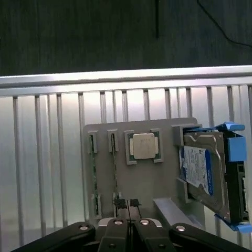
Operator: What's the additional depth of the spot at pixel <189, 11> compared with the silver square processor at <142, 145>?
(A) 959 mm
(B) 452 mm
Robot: (A) 959 mm
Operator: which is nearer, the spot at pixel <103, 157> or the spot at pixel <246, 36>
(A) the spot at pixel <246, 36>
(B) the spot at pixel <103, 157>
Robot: (B) the spot at pixel <103, 157>
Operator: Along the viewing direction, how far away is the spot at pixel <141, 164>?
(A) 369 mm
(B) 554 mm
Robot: (A) 369 mm
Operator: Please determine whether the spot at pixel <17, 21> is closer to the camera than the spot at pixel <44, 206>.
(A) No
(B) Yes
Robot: (A) No
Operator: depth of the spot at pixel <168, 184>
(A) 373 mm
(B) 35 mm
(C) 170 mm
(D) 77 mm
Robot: (A) 373 mm
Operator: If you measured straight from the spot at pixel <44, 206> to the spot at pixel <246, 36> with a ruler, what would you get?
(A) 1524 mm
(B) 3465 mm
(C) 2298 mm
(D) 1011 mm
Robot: (A) 1524 mm
